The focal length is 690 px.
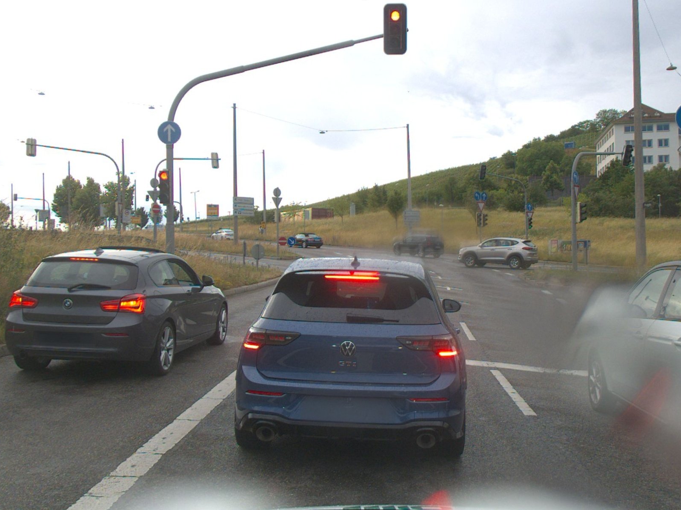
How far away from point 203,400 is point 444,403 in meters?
3.16

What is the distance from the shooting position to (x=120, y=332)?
296 inches

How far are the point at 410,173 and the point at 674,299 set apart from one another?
6285 centimetres

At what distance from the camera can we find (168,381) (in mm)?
7985

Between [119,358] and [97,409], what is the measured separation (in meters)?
1.00

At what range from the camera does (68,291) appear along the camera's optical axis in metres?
7.61

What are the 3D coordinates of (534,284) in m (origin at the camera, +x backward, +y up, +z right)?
(-26.89, -1.10, 7.67)

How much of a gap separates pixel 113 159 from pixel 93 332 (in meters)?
37.0

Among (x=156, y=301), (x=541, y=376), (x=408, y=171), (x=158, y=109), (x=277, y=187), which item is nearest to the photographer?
(x=156, y=301)

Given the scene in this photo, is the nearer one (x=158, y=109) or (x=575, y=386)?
(x=575, y=386)

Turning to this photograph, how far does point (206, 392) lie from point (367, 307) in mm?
3068

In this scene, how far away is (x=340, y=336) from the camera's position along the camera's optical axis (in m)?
4.66

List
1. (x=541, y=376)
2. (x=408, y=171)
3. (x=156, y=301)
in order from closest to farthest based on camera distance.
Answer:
(x=156, y=301) → (x=541, y=376) → (x=408, y=171)

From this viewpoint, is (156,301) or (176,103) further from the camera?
(176,103)

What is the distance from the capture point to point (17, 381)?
7.62 meters

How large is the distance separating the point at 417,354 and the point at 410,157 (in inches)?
2528

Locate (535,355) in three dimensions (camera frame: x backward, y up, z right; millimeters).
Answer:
(-10732, -1502, 3071)

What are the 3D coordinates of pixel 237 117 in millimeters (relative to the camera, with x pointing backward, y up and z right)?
(-58691, 11177, -8782)

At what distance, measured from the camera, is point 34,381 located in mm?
7679

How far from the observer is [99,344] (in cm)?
754

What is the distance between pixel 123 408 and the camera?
7207 millimetres

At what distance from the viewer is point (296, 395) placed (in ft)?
15.1

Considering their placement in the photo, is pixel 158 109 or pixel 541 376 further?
pixel 158 109
